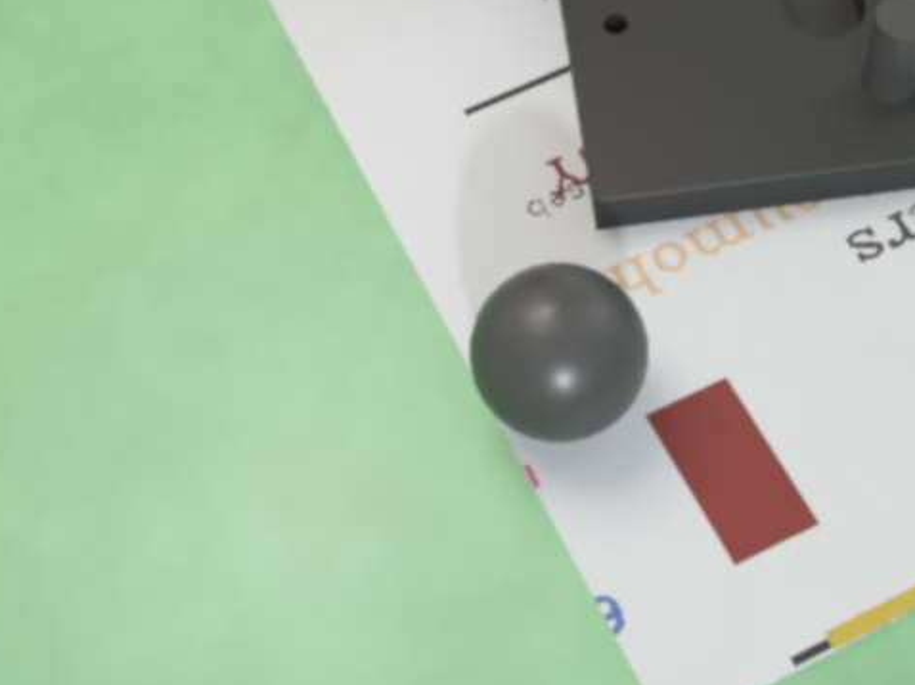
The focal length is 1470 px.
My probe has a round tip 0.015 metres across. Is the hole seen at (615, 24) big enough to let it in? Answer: Nope.
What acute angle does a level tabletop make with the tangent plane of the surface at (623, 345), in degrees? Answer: 51
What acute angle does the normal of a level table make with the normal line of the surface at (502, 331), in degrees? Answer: 37
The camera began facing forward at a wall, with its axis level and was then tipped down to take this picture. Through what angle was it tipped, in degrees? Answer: 60
